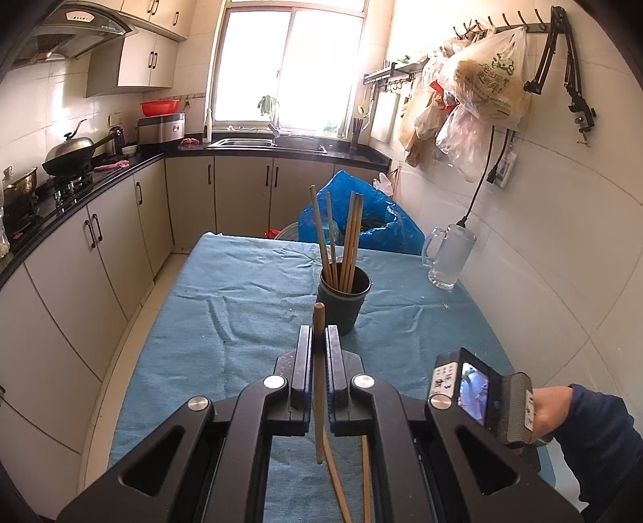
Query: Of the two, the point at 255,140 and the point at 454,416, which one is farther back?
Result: The point at 255,140.
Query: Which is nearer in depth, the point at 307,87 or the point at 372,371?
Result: The point at 372,371.
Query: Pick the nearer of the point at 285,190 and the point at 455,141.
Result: The point at 455,141.
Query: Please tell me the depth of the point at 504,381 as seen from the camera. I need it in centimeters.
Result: 19.4 cm.
